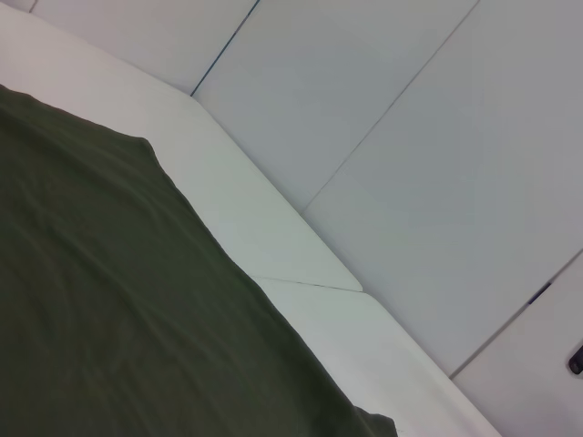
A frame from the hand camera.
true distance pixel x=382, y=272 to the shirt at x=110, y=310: 22.7 inches
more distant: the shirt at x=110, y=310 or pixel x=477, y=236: pixel x=477, y=236
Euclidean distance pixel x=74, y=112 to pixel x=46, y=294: 14.2 inches
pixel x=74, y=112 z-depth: 26.5 inches
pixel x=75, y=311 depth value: 15.0 inches
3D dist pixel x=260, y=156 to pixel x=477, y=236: 17.5 inches
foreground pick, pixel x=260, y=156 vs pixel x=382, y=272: pixel x=382, y=272
